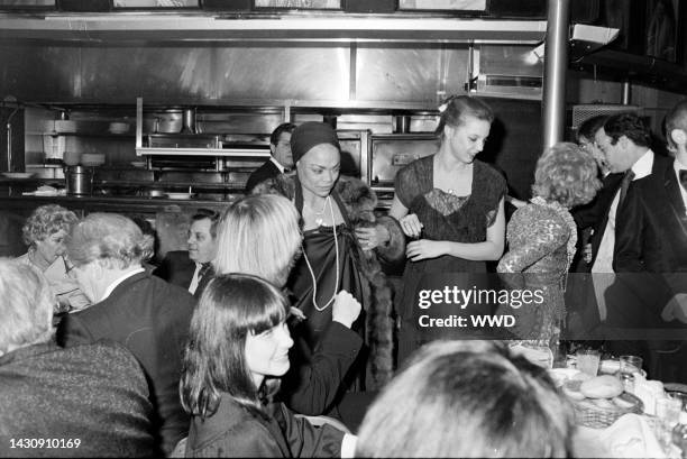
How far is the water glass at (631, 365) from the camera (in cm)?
245.9
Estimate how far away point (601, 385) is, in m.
2.053
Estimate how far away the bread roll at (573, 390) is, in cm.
213.9
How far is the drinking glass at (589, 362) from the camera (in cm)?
235.9
